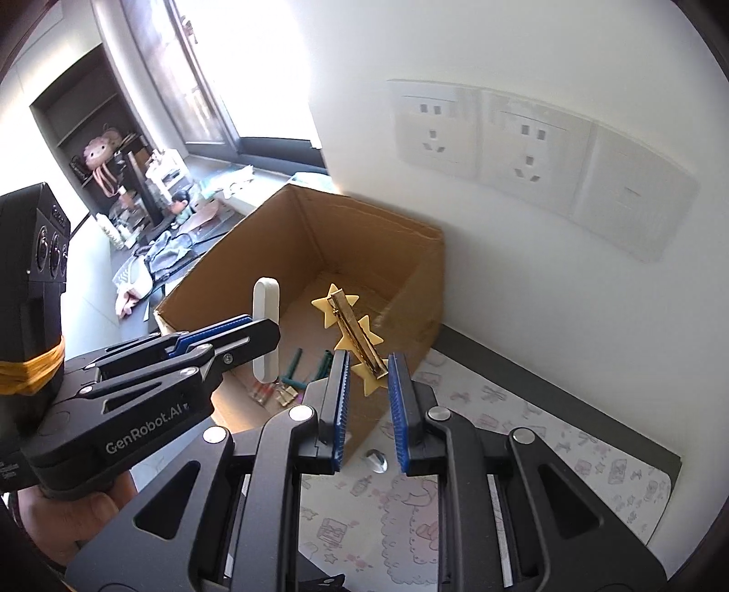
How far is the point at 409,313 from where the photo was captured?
0.957ft

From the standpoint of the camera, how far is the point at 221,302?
0.401 m

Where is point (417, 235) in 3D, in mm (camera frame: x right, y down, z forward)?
(61, -74, 319)

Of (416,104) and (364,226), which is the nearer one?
(416,104)

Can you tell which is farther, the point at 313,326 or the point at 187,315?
the point at 313,326

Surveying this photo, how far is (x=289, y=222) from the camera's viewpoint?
1.437 feet

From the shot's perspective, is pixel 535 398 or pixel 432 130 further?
pixel 535 398

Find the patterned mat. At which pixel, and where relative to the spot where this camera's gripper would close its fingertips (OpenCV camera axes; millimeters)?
[562, 443], offset (285, 174, 161)

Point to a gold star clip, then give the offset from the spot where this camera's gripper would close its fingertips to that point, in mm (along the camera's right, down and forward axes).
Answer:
(353, 333), offset (-7, -20, 4)

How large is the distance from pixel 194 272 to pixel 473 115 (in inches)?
15.28

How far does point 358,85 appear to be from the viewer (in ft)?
0.733

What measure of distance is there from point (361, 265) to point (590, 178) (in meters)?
0.364

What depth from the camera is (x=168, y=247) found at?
2.559 ft

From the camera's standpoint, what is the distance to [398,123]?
0.235m

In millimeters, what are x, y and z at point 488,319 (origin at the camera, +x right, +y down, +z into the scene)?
(176, 31, 372)

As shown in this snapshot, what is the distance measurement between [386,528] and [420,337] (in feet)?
0.881

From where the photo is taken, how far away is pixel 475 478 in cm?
5.0

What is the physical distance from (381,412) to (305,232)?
0.319m

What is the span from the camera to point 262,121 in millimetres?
740
